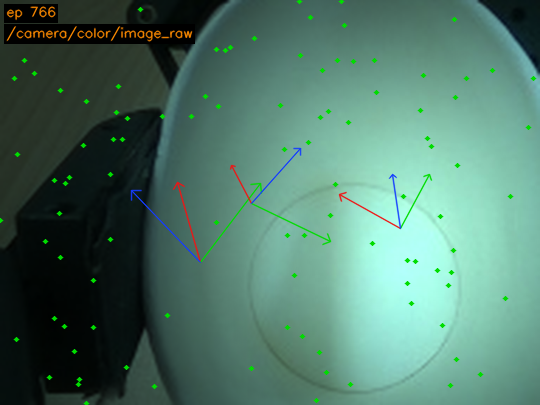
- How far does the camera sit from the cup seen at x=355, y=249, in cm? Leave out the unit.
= 12.5
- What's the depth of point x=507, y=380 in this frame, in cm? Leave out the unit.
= 8.9
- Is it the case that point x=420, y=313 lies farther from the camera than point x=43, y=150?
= no
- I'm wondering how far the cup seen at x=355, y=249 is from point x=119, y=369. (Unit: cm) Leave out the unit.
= 5.9
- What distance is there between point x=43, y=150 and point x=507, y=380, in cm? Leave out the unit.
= 24.7
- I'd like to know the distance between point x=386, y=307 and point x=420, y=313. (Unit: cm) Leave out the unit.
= 0.7
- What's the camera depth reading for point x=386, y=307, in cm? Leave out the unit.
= 12.2
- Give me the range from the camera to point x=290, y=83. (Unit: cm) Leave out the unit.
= 10.6
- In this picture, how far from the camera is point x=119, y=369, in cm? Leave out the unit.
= 8.2
